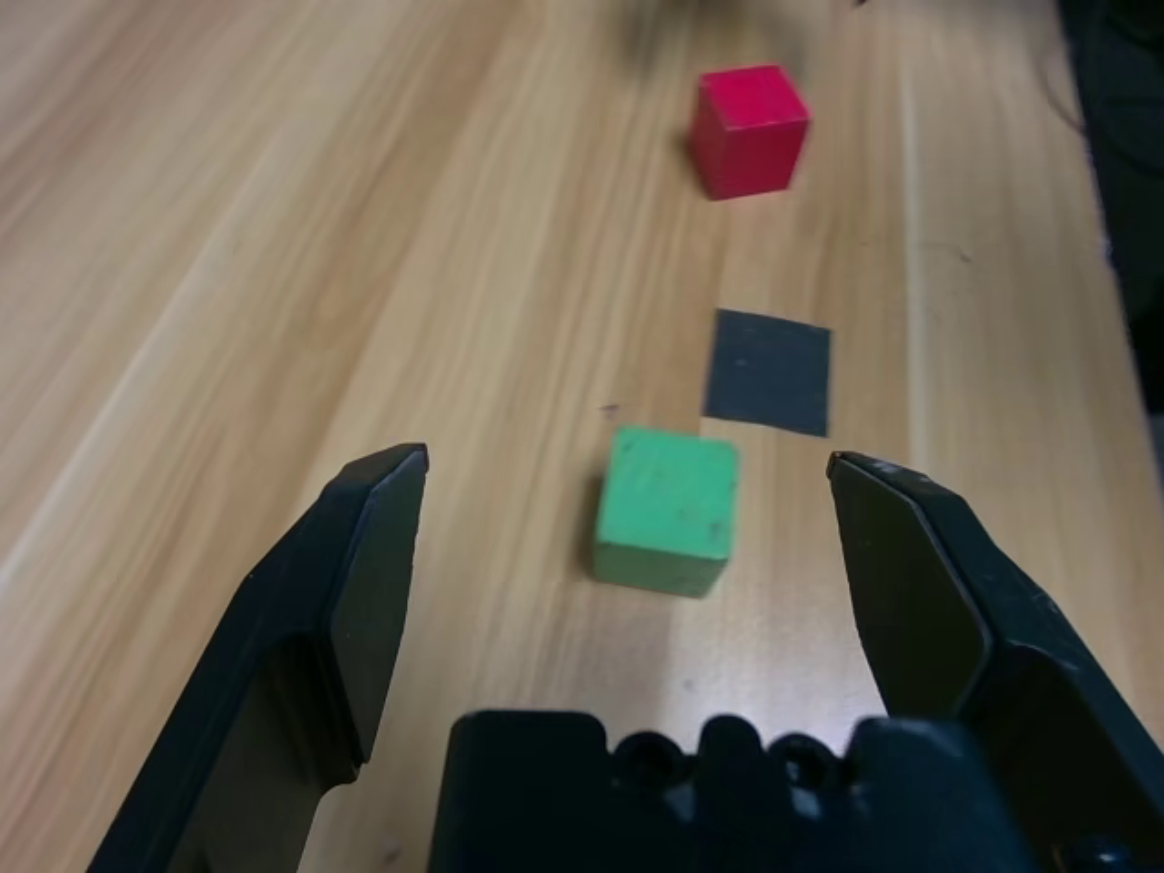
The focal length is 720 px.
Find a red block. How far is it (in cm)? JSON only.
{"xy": [750, 126], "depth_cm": 27.8}
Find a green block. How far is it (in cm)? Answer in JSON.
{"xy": [664, 537], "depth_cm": 19.6}
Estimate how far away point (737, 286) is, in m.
0.29
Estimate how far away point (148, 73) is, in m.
0.34
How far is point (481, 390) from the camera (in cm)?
25.9
